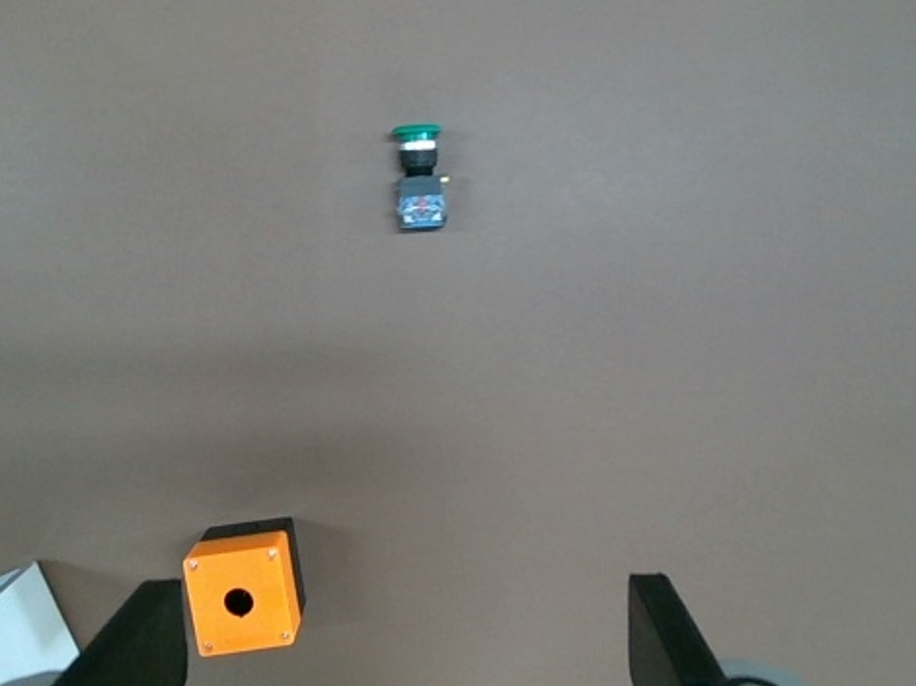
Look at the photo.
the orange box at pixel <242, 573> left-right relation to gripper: Left.
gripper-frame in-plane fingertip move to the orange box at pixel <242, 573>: Left by 15 centimeters / down by 18 centimeters.
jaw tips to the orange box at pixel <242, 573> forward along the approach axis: 38 centimeters.
